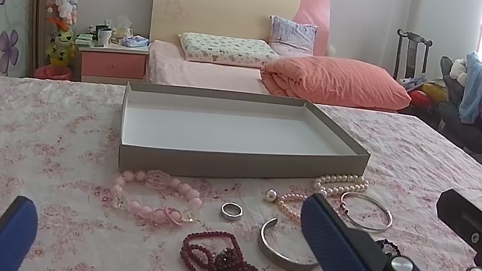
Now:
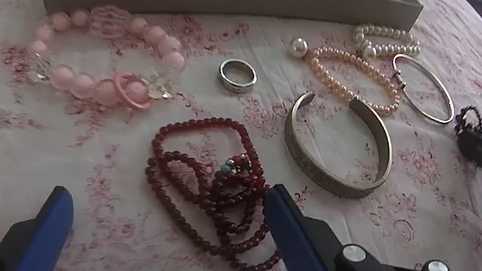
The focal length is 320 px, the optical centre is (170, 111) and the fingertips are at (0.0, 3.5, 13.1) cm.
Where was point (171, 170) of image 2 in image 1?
[193, 253]
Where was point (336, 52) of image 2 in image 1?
[297, 196]
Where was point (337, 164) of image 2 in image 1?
[290, 255]
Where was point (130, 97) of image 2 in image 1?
[173, 218]
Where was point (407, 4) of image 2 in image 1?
[361, 156]
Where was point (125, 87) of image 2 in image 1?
[170, 213]
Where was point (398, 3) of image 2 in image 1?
[353, 156]
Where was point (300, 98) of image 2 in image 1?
[267, 222]
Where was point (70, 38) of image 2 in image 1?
[134, 186]
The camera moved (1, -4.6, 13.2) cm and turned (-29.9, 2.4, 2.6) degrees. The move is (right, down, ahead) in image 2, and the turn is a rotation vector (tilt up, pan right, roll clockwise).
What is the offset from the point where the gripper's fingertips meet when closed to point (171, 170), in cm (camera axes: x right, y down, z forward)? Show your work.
Match in image 1: (193, 253)
Lens distortion: too large to triangulate
Estimated depth ≈ 13.5 cm
Right of the camera = (x - centre x) * depth / focal length = (171 - 170) * 13.5 / 320 = 0.0 cm
Down from the camera = (y - centre y) * depth / focal length = (170 - 111) * 13.5 / 320 = 2.5 cm
From the fingertips = (right, down, depth) - fingertips = (0.0, 2.5, 13.5) - (0.0, 3.5, 13.1) = (0.0, -1.0, 0.4) cm
Is that point where the fingertips would close? maybe
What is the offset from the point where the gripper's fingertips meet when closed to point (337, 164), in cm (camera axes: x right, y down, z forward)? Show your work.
Match in image 1: (290, 255)
Lens distortion: too large to triangulate
Estimated depth ≈ 14.9 cm
Right of the camera ≈ 8.7 cm
Down from the camera ≈ 2.8 cm
From the fingertips = (right, down, depth) - fingertips = (8.7, 2.8, 14.9) - (0.0, 3.5, 13.1) = (8.7, -0.7, 1.8) cm
Is that point where the fingertips would close? no
